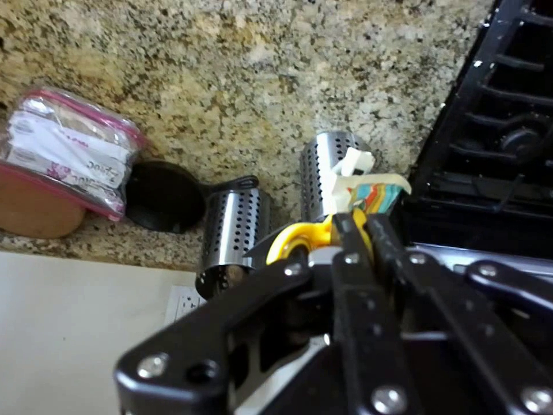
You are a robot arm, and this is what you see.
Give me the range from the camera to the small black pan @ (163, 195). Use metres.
Relative to the camera, the small black pan @ (163, 195) sits at a depth of 0.742m.
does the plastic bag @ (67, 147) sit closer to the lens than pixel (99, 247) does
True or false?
true
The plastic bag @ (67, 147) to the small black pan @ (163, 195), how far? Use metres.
The vector from the plastic bag @ (67, 147) to the small black pan @ (163, 195) has a length of 0.178m.
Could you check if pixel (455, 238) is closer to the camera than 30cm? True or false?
false
